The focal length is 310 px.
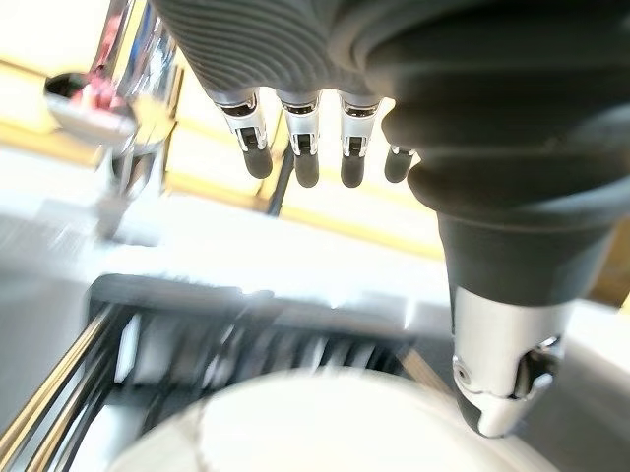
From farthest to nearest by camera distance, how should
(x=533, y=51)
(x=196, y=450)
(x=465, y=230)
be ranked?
(x=196, y=450), (x=465, y=230), (x=533, y=51)

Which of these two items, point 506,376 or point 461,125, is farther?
point 506,376

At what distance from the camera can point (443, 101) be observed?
0.05m

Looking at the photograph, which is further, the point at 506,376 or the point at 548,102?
the point at 506,376

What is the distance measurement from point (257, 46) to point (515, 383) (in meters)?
0.10

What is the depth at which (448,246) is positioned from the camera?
2.82 inches

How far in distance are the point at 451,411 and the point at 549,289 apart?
123 millimetres

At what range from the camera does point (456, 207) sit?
60 millimetres

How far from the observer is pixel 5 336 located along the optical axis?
0.614 feet

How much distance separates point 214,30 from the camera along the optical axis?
6.6 centimetres

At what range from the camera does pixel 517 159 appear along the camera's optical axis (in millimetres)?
51

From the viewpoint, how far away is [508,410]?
0.08m

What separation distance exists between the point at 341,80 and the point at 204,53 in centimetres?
3.3

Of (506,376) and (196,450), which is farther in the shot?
(196,450)

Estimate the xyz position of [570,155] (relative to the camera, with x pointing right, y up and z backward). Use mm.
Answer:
(39, 15, -48)

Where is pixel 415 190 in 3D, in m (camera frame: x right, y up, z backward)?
(0.020, 0.014, -0.067)

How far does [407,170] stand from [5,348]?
0.834ft

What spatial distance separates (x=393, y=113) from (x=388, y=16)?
1.7 centimetres

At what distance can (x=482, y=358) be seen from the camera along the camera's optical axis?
0.255 ft

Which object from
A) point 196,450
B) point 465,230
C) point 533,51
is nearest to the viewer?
point 533,51

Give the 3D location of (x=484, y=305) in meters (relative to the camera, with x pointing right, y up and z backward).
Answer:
(0.037, -0.012, -0.070)

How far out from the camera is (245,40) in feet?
0.22
